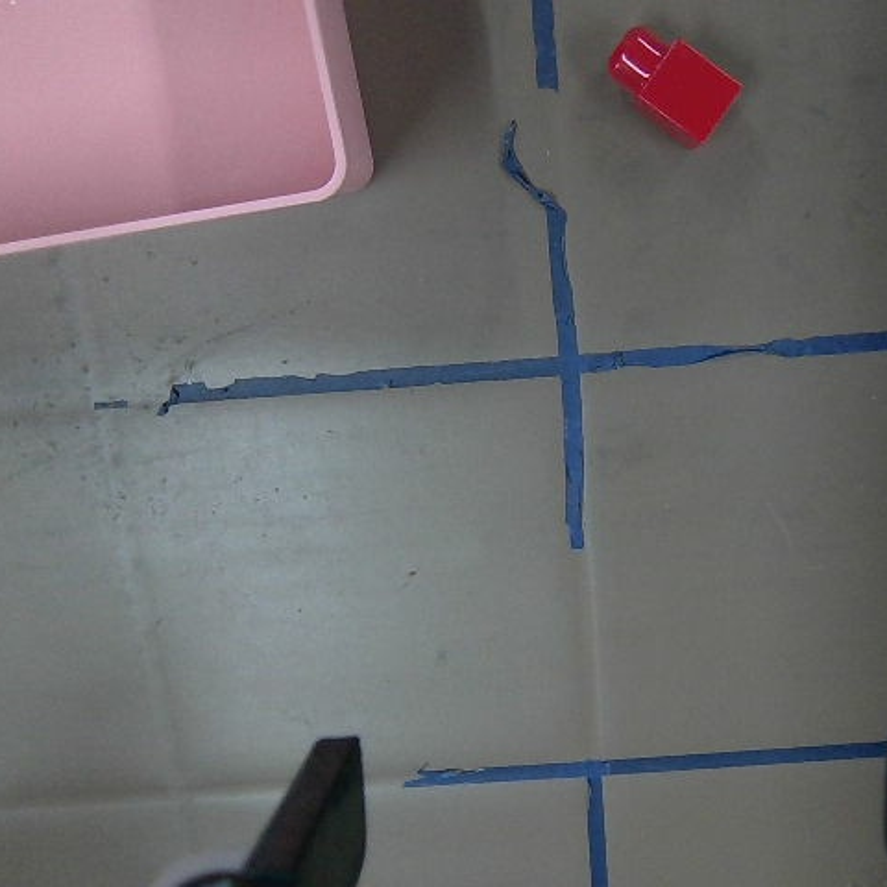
(1) Sideways and up-down adjustment to point the claw at the red block near (673, 82)?
(A) 0.040m left, then 0.193m down
(B) 0.040m left, then 0.193m up
(C) 0.040m right, then 0.193m up
(D) 0.040m right, then 0.193m down
Solution: (C)
(2) What is the projected distance from the fingertips to the red block near (673, 82) along the approach direction?
(A) 0.247m
(B) 0.075m
(C) 0.041m
(D) 0.136m
Solution: (A)
